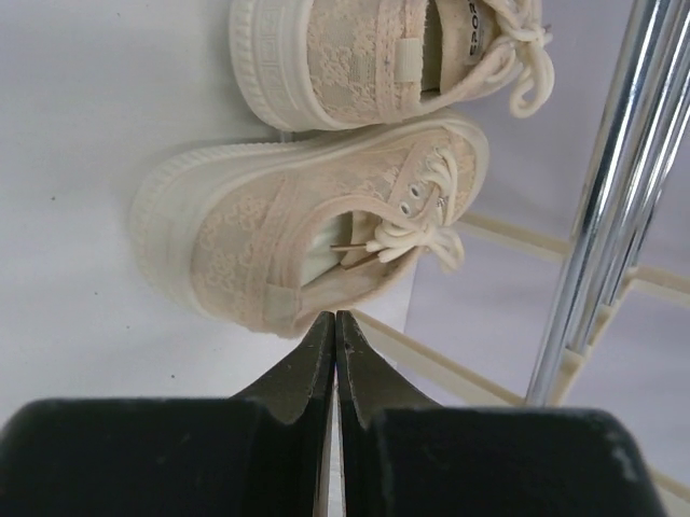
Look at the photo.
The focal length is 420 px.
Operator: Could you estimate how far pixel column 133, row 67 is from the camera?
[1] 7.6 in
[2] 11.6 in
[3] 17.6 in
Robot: [1] 7.6 in
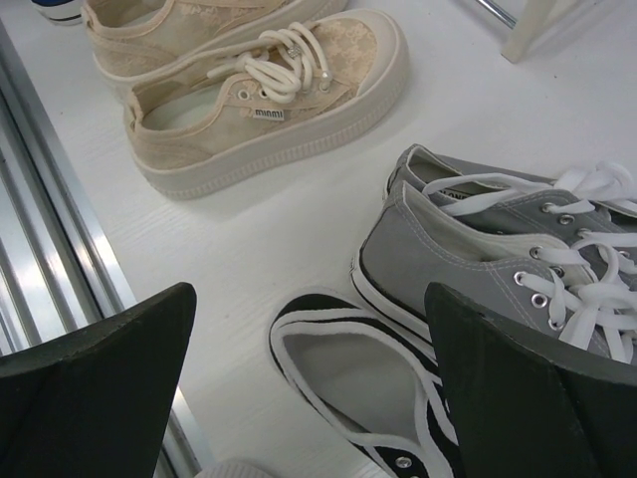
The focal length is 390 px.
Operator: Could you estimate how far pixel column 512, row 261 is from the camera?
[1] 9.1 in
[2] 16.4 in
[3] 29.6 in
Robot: [1] 9.1 in
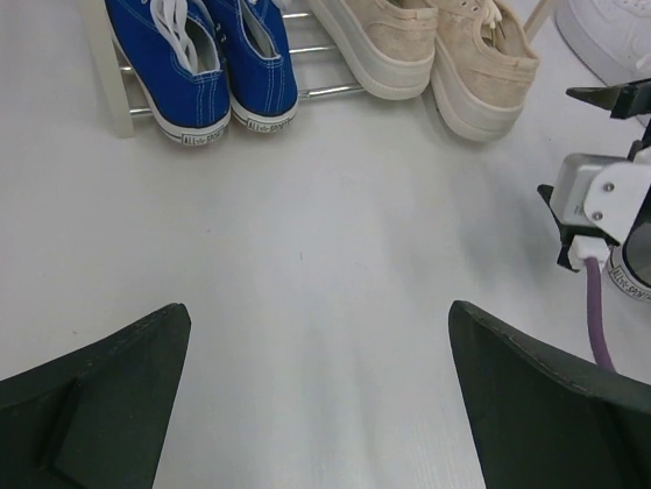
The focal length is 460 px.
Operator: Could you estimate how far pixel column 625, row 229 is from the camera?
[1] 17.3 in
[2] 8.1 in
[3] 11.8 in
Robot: [3] 11.8 in
